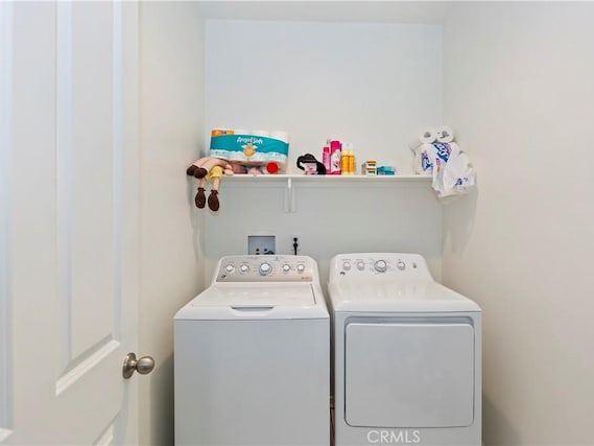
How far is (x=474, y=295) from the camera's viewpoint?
5.54ft

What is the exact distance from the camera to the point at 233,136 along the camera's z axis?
5.87ft

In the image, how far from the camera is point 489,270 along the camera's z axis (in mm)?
1563

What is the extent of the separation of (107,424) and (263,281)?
3.45ft

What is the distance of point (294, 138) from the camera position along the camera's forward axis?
2.06 m

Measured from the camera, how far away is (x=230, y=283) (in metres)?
1.72

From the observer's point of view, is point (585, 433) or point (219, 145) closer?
point (585, 433)

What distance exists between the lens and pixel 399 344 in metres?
1.28

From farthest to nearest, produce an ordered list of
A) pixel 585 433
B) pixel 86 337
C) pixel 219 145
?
pixel 219 145 > pixel 585 433 > pixel 86 337

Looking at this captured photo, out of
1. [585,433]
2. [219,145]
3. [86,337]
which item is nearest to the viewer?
[86,337]

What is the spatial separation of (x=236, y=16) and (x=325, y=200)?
1.29 meters

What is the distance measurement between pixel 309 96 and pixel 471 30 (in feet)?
3.16

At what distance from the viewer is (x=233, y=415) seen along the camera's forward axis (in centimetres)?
125

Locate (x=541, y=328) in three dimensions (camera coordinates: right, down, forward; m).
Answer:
(0.96, 0.42, 1.23)

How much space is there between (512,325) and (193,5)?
2336 millimetres

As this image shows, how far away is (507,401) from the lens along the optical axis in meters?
1.45

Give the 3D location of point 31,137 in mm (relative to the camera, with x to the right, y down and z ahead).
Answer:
(-436, -141, 528)

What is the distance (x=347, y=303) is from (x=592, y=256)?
84 centimetres

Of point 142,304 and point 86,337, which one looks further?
point 142,304

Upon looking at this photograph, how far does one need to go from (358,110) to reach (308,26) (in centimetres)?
64

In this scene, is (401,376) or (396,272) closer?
(401,376)

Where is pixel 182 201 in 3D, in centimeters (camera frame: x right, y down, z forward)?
(-60, -11, 166)

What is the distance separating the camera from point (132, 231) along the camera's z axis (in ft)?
2.86
